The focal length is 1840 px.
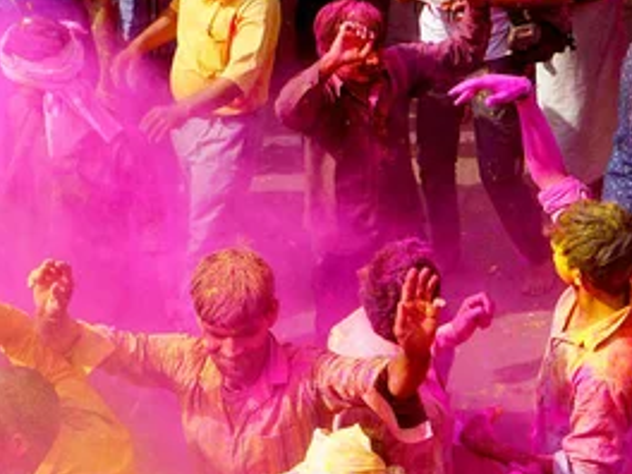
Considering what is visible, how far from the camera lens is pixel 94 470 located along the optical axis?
5.44 metres

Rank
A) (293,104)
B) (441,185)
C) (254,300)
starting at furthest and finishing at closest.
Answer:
(441,185)
(293,104)
(254,300)

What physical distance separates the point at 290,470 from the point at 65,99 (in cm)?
215

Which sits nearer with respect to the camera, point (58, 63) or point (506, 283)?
point (58, 63)

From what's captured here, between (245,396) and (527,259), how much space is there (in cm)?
325

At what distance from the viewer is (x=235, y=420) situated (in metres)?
5.51

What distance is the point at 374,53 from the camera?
22.0 ft

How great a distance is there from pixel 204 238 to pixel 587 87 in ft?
6.68

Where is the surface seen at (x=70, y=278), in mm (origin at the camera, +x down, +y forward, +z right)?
(127, 5544, -744)

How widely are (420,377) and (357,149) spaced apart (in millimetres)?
1855

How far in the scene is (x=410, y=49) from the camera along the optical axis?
698 centimetres

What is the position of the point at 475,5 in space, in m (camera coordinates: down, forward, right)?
(-0.88, 7.08, 0.60)

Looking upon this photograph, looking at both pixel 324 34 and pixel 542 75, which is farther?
pixel 542 75

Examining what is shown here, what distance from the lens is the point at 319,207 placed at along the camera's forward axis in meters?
7.05

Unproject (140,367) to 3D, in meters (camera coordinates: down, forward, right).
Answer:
(0.40, 5.62, -0.54)

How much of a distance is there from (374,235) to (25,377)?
7.16ft

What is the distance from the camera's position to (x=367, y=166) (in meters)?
6.92

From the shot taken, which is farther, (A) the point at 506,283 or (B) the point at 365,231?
(A) the point at 506,283

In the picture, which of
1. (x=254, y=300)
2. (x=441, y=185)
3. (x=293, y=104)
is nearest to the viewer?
(x=254, y=300)

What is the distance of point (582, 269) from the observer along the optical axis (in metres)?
5.64

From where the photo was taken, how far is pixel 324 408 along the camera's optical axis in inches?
216

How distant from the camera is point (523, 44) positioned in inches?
312

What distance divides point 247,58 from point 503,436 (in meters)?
1.84
